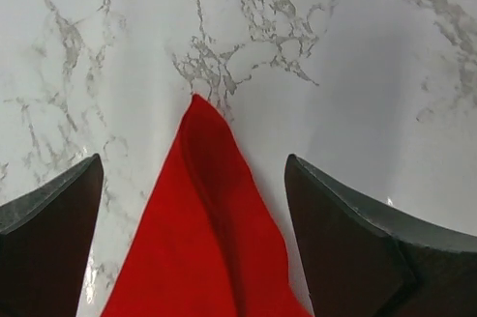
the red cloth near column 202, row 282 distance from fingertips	7.0 centimetres
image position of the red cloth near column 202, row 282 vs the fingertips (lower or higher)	lower
